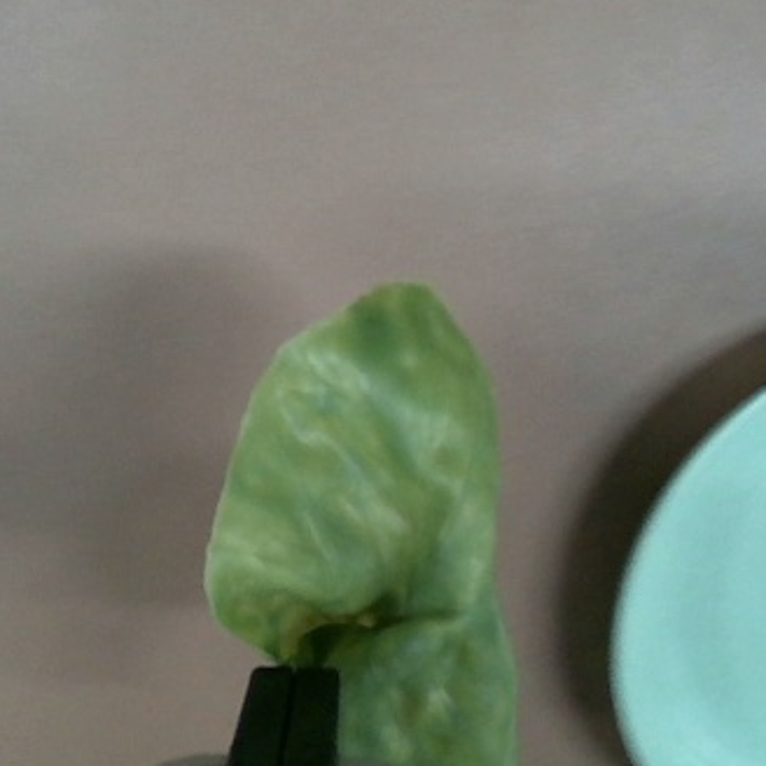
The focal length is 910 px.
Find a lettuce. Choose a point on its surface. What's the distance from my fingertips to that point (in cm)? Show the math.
Where the fingertips would meet: at (293, 746), depth ~ 16.4 cm
Lettuce: at (351, 547), depth ~ 15.2 cm
Forward = object depth - fingertip depth = 15.2 - 16.4 = -1.2 cm
Right of the fingertips ~ 1.0 cm
Down from the fingertips ~ -3.8 cm
Straight-line distance = sqrt(forward**2 + right**2 + down**2) = sqrt((-1.2)**2 + 1.0**2 + (-3.8)**2) = 4.1 cm
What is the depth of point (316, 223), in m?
0.27
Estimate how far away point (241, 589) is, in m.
0.15
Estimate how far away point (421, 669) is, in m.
0.15
